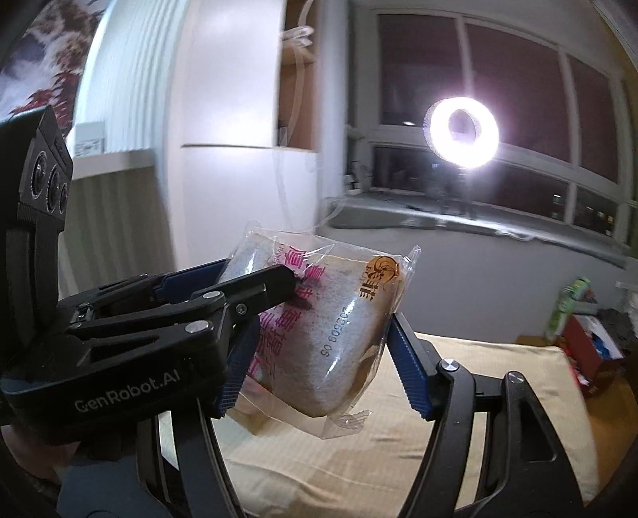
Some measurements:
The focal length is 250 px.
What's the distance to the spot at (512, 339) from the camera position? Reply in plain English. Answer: About 782 millimeters.
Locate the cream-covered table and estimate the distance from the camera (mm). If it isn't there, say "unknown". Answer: (479, 418), 260 millimeters
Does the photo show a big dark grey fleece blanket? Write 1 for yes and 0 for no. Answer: 0
